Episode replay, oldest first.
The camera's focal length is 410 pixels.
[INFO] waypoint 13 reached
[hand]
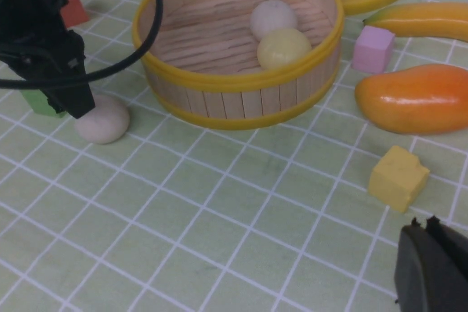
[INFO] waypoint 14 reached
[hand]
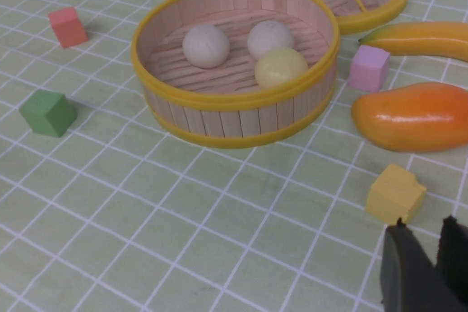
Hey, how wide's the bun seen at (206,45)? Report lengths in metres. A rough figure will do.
0.05 m
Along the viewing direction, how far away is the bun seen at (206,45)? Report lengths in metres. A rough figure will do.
0.45 m
